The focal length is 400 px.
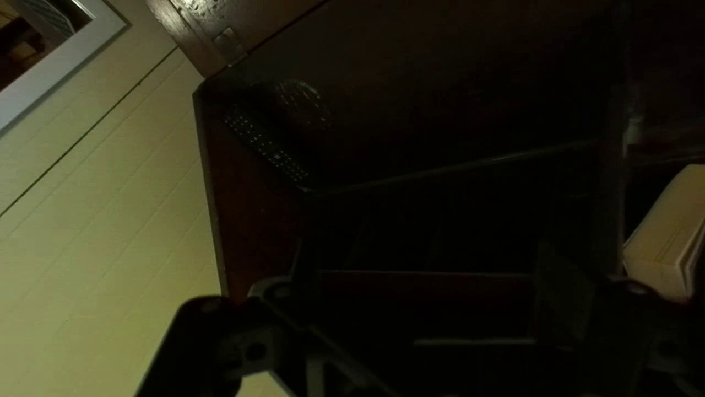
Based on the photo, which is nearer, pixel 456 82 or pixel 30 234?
pixel 456 82

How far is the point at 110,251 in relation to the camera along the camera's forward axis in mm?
782

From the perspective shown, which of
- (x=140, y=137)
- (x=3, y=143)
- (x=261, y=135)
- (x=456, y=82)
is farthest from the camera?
(x=140, y=137)

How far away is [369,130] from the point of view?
1.583ft

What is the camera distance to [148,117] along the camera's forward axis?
85.2 cm

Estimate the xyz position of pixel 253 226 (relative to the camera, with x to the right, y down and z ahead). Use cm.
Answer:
(-14.0, 3.5, 55.2)

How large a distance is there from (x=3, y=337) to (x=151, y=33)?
63.8 centimetres

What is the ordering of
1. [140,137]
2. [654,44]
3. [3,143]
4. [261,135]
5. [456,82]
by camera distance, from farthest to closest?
[140,137]
[3,143]
[261,135]
[456,82]
[654,44]

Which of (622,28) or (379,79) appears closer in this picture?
(622,28)

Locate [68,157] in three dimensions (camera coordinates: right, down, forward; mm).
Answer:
(-535, -81, 752)

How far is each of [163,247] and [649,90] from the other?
0.85 meters

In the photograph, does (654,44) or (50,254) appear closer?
(654,44)

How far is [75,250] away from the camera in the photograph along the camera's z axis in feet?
2.44

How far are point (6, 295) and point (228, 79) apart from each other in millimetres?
555

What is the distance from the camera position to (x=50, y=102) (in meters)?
0.74

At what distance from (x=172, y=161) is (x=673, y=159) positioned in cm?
85.3

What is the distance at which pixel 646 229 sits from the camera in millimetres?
328

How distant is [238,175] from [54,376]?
1.734ft

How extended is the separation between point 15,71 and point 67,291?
1.709 feet

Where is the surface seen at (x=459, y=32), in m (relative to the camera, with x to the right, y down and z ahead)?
(0.087, -0.142, 0.342)

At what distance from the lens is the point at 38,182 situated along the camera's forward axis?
0.72 metres

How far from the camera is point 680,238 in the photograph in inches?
12.20

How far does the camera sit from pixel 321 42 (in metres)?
0.41
